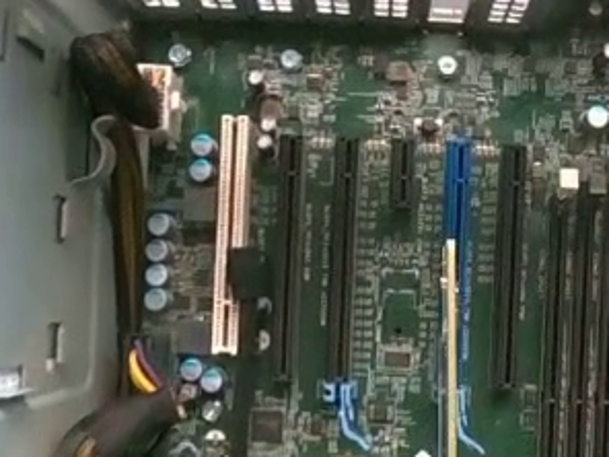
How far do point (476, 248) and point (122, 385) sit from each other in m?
0.14

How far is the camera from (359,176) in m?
0.30

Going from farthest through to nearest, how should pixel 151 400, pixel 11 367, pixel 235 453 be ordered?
pixel 235 453
pixel 151 400
pixel 11 367

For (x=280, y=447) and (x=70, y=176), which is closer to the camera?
(x=70, y=176)

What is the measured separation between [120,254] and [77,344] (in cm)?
4.4

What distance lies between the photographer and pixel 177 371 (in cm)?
30.4

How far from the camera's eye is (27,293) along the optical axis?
0.764ft

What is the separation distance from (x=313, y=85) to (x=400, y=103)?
33 millimetres

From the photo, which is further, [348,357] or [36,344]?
[348,357]

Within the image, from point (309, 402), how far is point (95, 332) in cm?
8.0

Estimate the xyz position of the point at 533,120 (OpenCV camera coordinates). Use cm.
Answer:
(8.7, -4.1, 30.3)

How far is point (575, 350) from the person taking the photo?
28.9 cm

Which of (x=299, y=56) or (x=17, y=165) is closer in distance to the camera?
(x=17, y=165)

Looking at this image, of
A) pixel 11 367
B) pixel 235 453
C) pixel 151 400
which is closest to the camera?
pixel 11 367

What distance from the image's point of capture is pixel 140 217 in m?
0.30

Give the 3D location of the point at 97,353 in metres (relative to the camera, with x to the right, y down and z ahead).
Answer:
(-0.071, 0.043, 0.286)

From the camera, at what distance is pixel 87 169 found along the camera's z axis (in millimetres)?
274

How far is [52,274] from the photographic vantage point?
251 millimetres

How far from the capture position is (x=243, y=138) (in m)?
0.30

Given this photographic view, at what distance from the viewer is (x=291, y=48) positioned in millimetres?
314

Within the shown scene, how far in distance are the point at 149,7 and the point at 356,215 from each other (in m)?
0.10

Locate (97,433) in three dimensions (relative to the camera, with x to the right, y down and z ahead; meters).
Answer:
(-0.060, 0.060, 0.238)

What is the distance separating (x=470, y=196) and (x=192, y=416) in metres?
0.13
